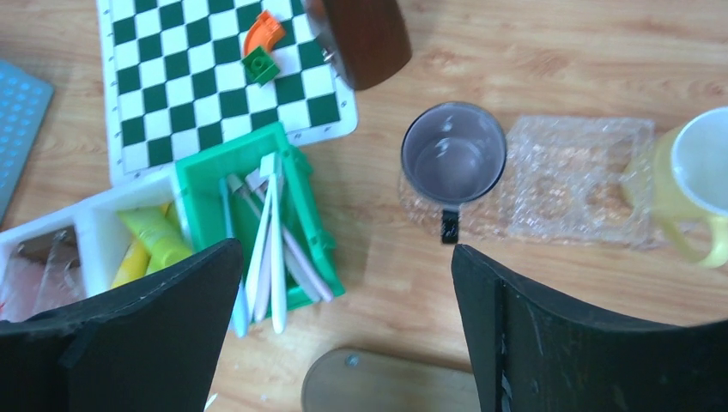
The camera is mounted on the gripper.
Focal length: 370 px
do i go right to grab the pale yellow mug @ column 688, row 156? Answer yes or no.
=> yes
Is the pale yellow mug still farther away than 0.05 metres along the line the tool tip is pointing? Answer yes or no.
=> yes
